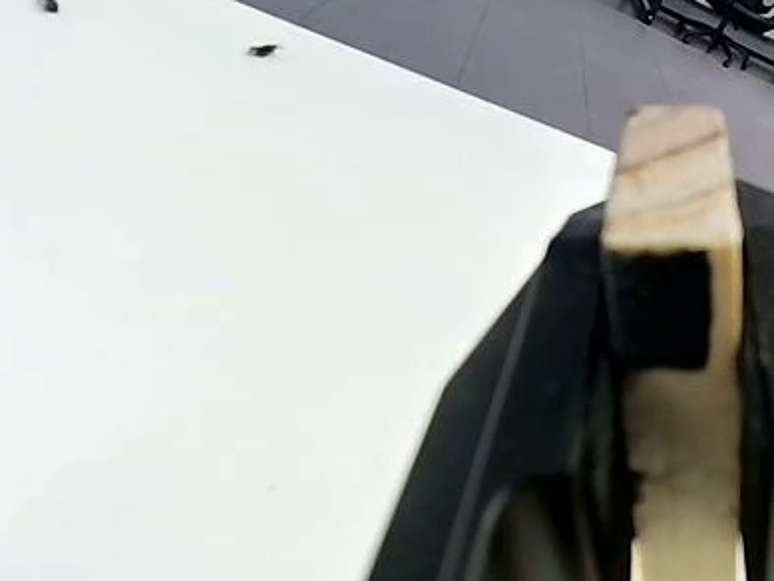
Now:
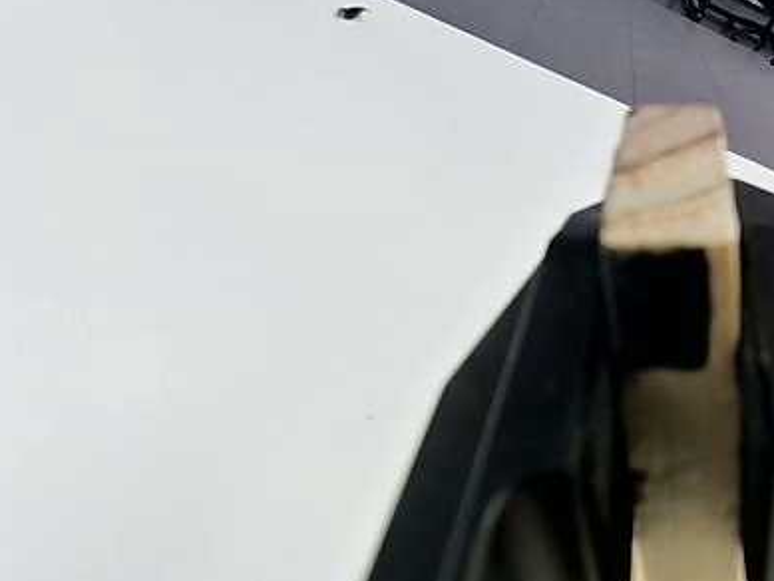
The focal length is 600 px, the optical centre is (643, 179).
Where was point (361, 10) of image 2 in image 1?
[274, 48]
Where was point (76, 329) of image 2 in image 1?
out of view
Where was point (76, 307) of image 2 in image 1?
out of view
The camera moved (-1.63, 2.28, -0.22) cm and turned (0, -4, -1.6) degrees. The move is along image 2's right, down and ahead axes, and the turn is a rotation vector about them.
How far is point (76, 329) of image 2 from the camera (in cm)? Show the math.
Match in image 1: out of view, so can't triangulate
Depth ≈ 17.3 cm
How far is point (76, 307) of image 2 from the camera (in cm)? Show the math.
Match in image 1: out of view, so can't triangulate
Depth ≈ 17.8 cm
